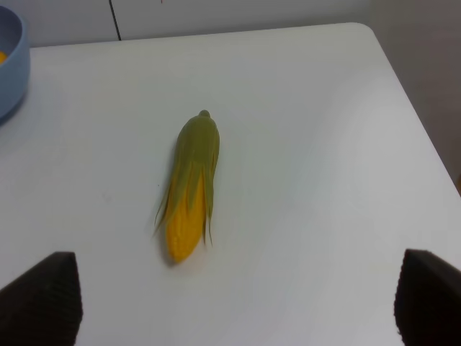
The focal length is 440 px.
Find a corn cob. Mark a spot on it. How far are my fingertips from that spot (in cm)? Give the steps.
Where the fingertips would meet: at (240, 282), depth ≈ 12.0 cm
Corn cob: at (191, 187), depth ≈ 44.5 cm
Forward = object depth - fingertip depth = 44.5 - 12.0 = 32.5 cm
Right of the fingertips ≈ -4.3 cm
Down from the fingertips ≈ -1.5 cm
Straight-line distance = sqrt(forward^2 + right^2 + down^2) = sqrt(32.5^2 + (-4.3)^2 + (-1.5)^2) = 32.8 cm
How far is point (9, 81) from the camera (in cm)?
51.6
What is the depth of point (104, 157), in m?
0.53
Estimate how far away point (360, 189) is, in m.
0.49
